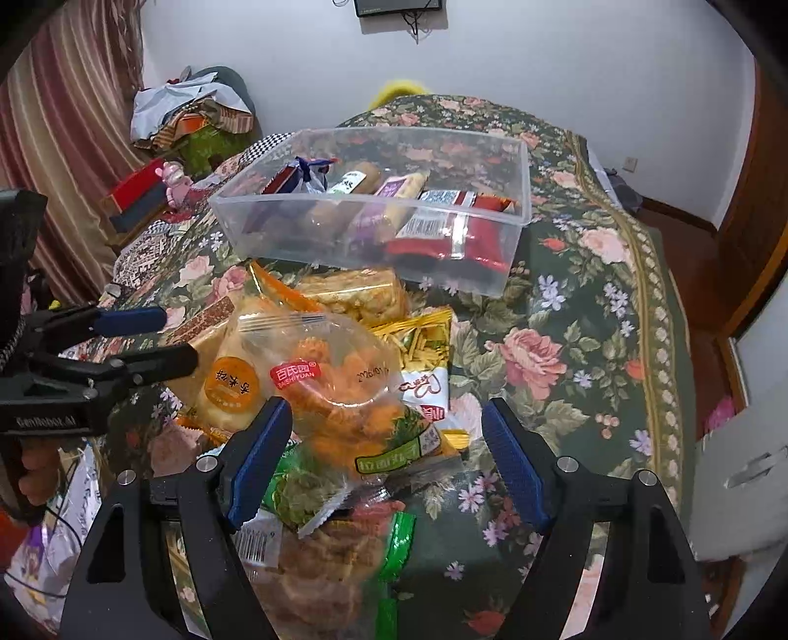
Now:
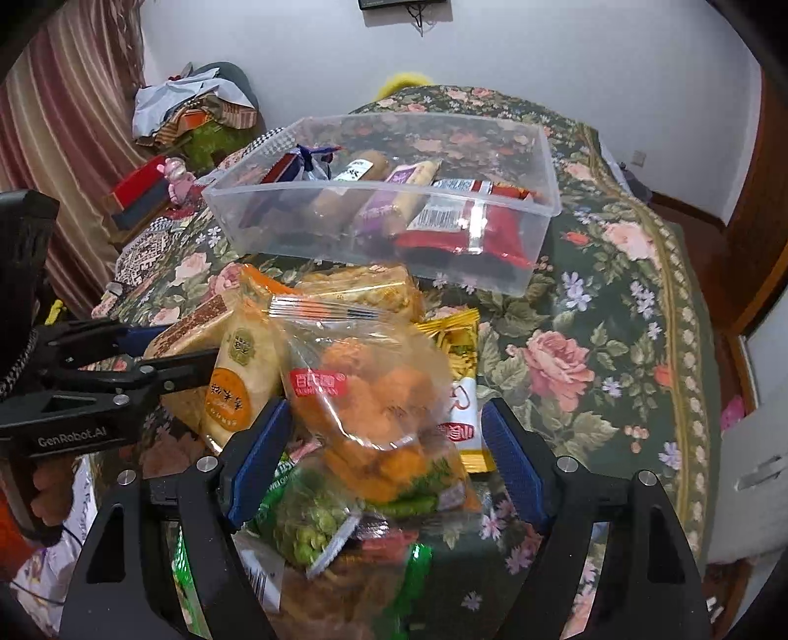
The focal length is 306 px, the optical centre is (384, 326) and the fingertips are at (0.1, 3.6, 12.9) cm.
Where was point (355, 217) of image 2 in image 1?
[349, 226]
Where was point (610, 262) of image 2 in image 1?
[585, 265]
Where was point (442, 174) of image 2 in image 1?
[431, 183]
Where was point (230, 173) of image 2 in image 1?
[233, 182]
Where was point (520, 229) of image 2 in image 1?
[501, 237]
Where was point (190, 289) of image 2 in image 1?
[195, 290]
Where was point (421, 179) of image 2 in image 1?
[410, 191]
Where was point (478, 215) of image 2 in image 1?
[460, 225]
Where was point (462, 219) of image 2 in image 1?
[445, 229]
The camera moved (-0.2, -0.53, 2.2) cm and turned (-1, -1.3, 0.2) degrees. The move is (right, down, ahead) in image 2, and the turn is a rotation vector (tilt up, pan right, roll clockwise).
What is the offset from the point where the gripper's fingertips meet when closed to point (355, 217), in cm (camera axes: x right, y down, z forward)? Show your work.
In image 1: (349, 226)
Lens distortion: small
Corrected for the turn = (349, 226) rotated by (1, 1.3, -0.2) degrees = (355, 220)
Parallax in y = 220 - 217 = 3 px, too small to triangulate
Depth ~ 18.2 cm
Right of the camera ~ -1.8 cm
Down from the camera ~ -6.8 cm
From the fingertips = (right, down, depth) - fingertips = (-1.8, -6.8, 18.2) - (0.1, 3.6, 12.9) = (-1.9, -10.4, 5.3) cm
If I closed now, would that point be between the fingertips? no
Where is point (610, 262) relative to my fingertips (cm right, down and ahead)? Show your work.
In image 1: (585, 265)
Lens distortion: too large to triangulate
Depth ~ 18.1 cm
Right of the camera ~ 17.2 cm
Down from the camera ~ -4.9 cm
From the fingertips = (right, down, depth) - fingertips = (17.2, -4.9, 18.1) - (0.1, 3.6, 12.9) = (17.1, -8.5, 5.2) cm
If I closed now, would that point be between the fingertips? no
